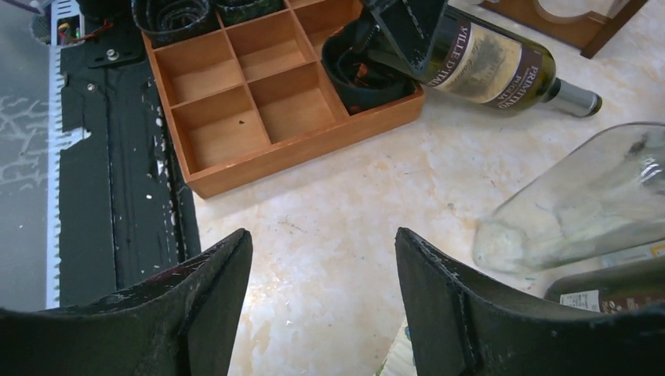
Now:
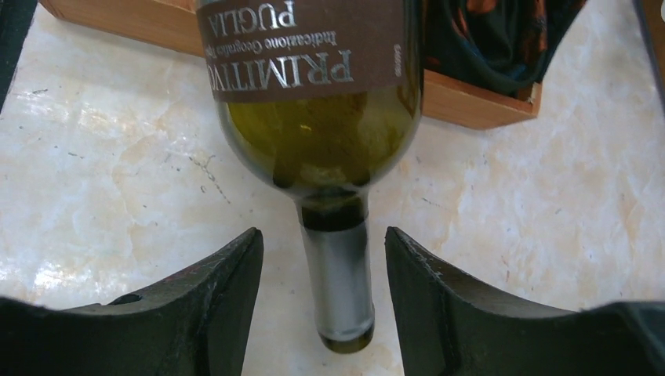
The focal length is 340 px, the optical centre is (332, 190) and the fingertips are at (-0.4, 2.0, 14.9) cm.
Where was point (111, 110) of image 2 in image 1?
[237, 222]
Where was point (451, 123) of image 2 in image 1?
[395, 128]
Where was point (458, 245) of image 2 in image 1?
[444, 185]
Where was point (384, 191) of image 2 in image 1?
[381, 183]
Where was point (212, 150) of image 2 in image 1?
[286, 213]
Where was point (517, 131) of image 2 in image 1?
[439, 106]
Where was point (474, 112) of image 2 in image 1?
[395, 115]
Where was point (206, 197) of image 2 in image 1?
[294, 235]
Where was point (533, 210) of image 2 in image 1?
[482, 138]
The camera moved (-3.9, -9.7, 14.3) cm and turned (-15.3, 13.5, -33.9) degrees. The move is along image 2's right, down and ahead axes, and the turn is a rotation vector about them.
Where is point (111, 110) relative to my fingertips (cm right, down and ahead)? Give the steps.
In image 1: (237, 222)
Lens distortion: small
Without the rotation = (237, 222) rotated by (15.3, -13.5, 33.9) degrees = (168, 41)
Shift in y = 41 - 110 = -69 px
Pixels from centre = 41 - 190 = -149 px
Depth = (focal length × move down - pixels from centre × move ahead) / shift = (340 × (-9.7) - (-149) × 14.3) / (-69) = (-3298 - (-2130.7)) / (-69) = -1167.3 / (-69) = 16.9 cm
Right of the camera = (x - centre x) × depth / focal length = (111 - 332) × 16.9 / 340 = -11.0 cm
Down from the camera = (y - centre y) × depth / focal length = (110 - 190) × 16.9 / 340 = -4.0 cm
Offset = (right, down, depth) - fingertips = (-11.0, -4.0, 16.9) - (-0.4, 2.0, 14.9) = (-10.6, -6.0, 2.0) cm
Between the fingers? no
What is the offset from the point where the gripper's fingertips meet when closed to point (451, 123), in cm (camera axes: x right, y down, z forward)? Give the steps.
In image 1: (395, 128)
Lens distortion: small
Without the rotation = (395, 128) rotated by (15.3, -13.5, 33.9) degrees = (372, 61)
Shift in x = 372 - 451 = -79 px
Pixels from centre = 372 - 332 = 40 px
Depth = (focal length × move right - pixels from centre × move ahead) / shift = (340 × (-3.9) - 40 × 14.3) / (-79) = (-1326 - 572) / (-79) = -1898 / (-79) = 24.0 cm
Right of the camera = (x - centre x) × depth / focal length = (451 - 332) × 24.0 / 340 = 8.4 cm
Down from the camera = (y - centre y) × depth / focal length = (123 - 190) × 24.0 / 340 = -4.7 cm
Offset = (right, down, depth) - fingertips = (8.4, -4.7, 24.0) - (-0.4, 2.0, 14.9) = (8.8, -6.7, 9.1) cm
Between the fingers? no
